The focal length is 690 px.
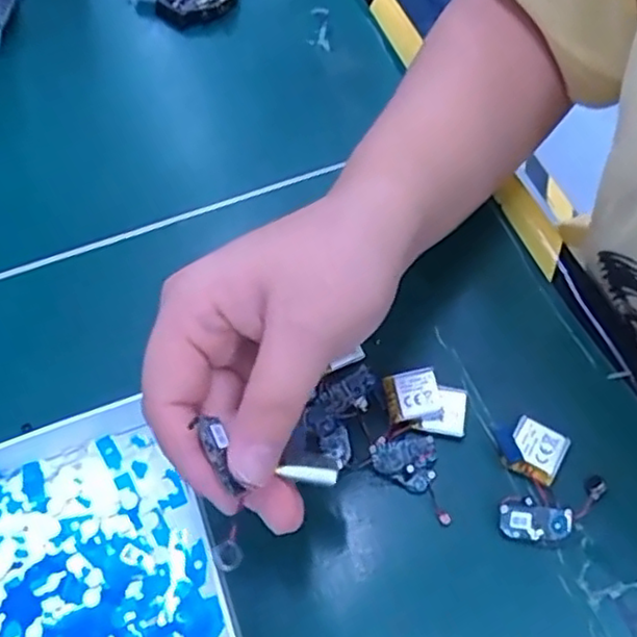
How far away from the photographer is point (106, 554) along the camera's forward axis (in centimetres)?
28.3

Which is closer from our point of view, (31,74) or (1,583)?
(1,583)

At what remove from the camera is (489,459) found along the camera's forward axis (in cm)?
29.5

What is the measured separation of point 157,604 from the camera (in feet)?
0.902

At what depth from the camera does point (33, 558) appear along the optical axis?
0.930 feet

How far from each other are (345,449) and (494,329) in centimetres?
9.2

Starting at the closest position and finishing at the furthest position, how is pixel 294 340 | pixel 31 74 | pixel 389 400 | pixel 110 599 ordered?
1. pixel 294 340
2. pixel 110 599
3. pixel 389 400
4. pixel 31 74

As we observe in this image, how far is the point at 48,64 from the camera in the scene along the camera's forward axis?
0.445 metres

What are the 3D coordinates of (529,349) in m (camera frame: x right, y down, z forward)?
(0.098, 0.014, 0.323)

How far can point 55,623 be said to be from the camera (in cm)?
27.2

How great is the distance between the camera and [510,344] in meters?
0.324

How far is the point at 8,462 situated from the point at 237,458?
0.450ft

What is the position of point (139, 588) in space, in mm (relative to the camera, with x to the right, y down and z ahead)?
(-70, 106, 277)

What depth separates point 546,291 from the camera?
33.7 centimetres

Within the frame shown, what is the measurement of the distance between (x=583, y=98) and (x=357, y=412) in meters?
0.195

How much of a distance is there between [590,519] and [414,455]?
0.073m

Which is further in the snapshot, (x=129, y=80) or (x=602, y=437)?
(x=129, y=80)

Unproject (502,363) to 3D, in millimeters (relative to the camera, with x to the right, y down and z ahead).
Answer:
(84, 20, 319)

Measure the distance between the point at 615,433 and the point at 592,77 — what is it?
0.532 feet

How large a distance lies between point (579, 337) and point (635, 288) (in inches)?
1.64

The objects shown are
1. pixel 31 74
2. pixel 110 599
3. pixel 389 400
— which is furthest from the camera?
pixel 31 74

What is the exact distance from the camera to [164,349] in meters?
0.227
